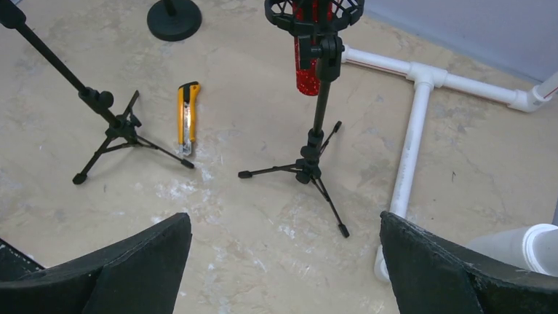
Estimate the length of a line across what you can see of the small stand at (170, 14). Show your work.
Physical span ≈ 10.9 cm
Edge pixels: (151, 8), (200, 23)
Apparent span = sqrt((200 - 151)^2 + (23 - 8)^2) = 51 px
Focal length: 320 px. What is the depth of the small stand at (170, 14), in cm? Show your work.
Distance = focal length * physical span / apparent span = 320 * 10.9 / 51 = 68.4 cm
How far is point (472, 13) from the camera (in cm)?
58.4
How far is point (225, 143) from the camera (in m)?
0.550
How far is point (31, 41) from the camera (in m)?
0.312
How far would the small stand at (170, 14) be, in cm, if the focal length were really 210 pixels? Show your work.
Distance = focal length * physical span / apparent span = 210 * 10.9 / 51 = 44.9 cm
